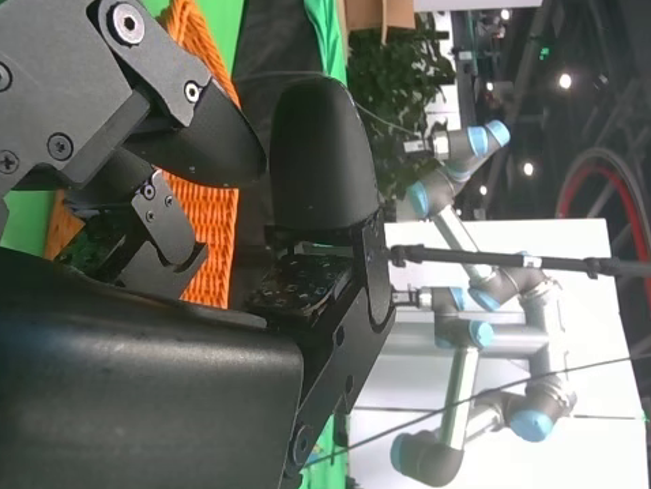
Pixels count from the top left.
<question>depth check: pixel <550, 301> vs pixel <466, 410>, which is farther</question>
<answer>pixel <550, 301></answer>
<question>Distance of pixel <207, 296> from the lens? [feet] Just the number.</question>
<answer>1.6</answer>
<question>How far into the scene is pixel <501, 420>, counting from the camera? [feet] Just the number.</question>
<answer>5.2</answer>
<question>distance camera pixel <441, 444>
[feet] Just the number.</question>
<answer>4.5</answer>
<question>So how far away from us is pixel <401, 55> in this picture? [feet] Just the number.</question>
<answer>13.9</answer>
<question>How far from the camera would you say pixel <623, 97> is? [feet] Just the number.</question>
<answer>13.6</answer>
<question>How far is it from pixel <550, 301> over to pixel <623, 97>? [feet] Just the number.</question>
<answer>10.6</answer>
